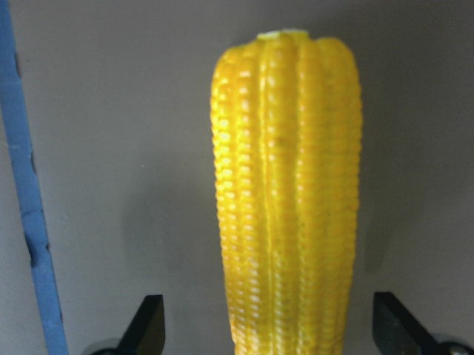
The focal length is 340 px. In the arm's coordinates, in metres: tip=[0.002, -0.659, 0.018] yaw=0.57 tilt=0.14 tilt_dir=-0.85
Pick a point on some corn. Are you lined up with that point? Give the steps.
Corn: pixel (285, 192)
Where the gripper would land: (264, 295)
Offset right in the picture ≈ 0.001 m
Offset up in the picture ≈ 0.066 m
Picture right, in the arm's axes = (cos(yaw), sin(yaw)) = (cos(0.57), sin(0.57)) = (0.842, 0.540)
Picture up, in the arm's axes = (-sin(yaw), cos(yaw)) = (-0.540, 0.842)
Move = offset right × picture right + offset up × picture up = 0.001 × (0.842, 0.540) + 0.066 × (-0.540, 0.842) = (-0.035, 0.056) m
Target = tip + move = (0.002, -0.659) + (-0.035, 0.056) = (-0.033, -0.603) m
Distance to move = √((-0.035)² + 0.056²) = 0.066 m
Lined up (within 0.02 m)? 0.066 ≥ 0.02, so no
